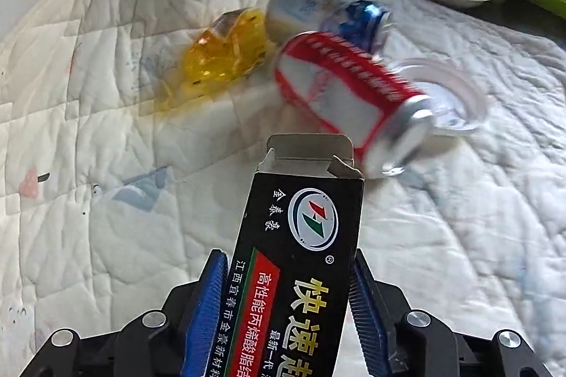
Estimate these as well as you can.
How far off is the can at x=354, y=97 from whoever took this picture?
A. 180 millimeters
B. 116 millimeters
A
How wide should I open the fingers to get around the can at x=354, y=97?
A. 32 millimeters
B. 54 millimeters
B
